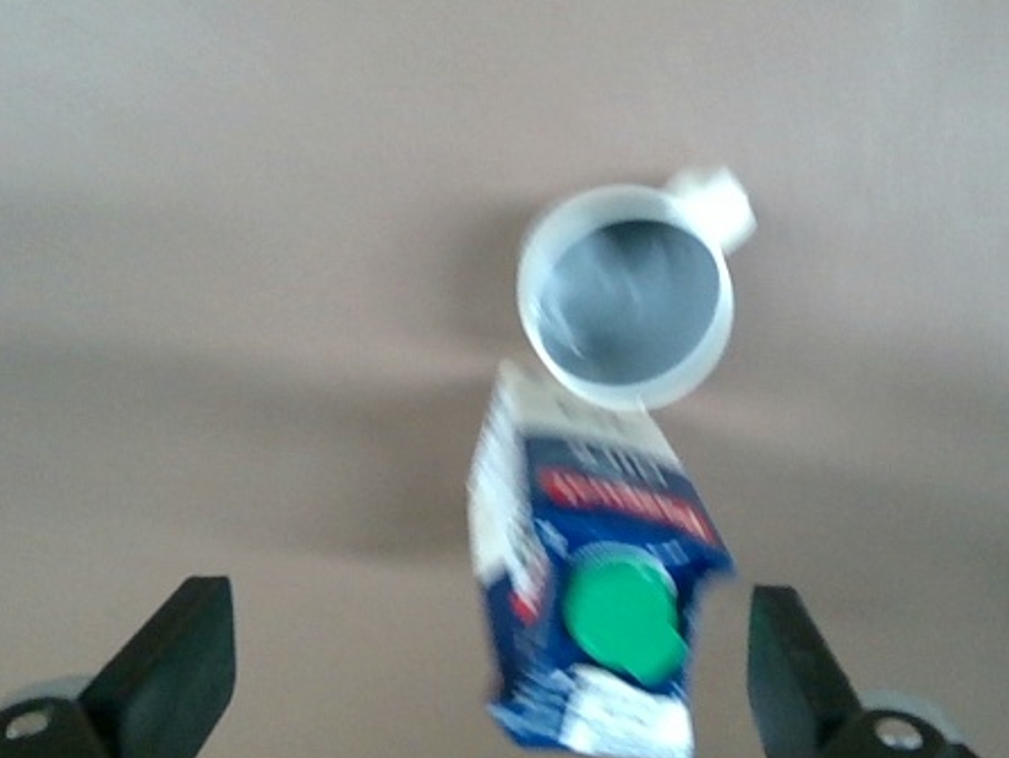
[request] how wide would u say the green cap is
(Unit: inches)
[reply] 1.2 in
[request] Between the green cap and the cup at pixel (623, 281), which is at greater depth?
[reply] the cup
